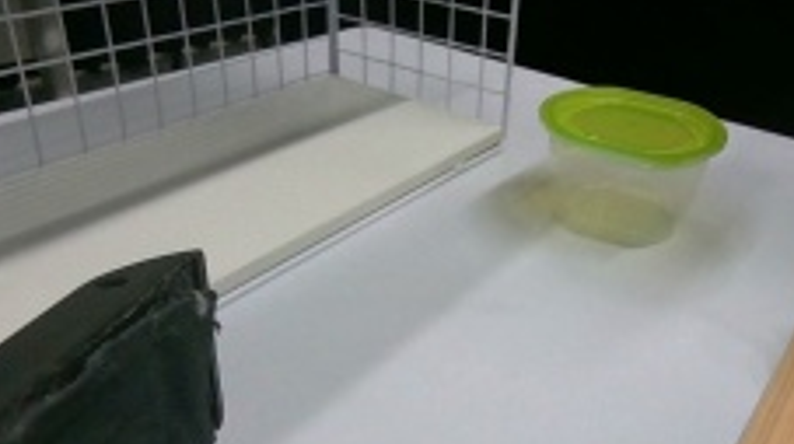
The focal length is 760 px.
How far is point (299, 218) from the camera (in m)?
0.39
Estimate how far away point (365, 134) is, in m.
0.49
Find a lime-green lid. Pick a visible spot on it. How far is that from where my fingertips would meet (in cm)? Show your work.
Where the fingertips would meet: at (575, 309), depth ≈ 11.4 cm
Lime-green lid: at (652, 127), depth ≈ 44.1 cm
Forward = object depth - fingertip depth = 44.1 - 11.4 = 32.7 cm
Right of the fingertips ≈ 7.2 cm
Down from the fingertips ≈ -8.4 cm
Total distance = √(forward² + right² + down²) = √(32.7² + 7.2² + (-8.4)²) = 34.5 cm
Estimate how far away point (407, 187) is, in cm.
44.3
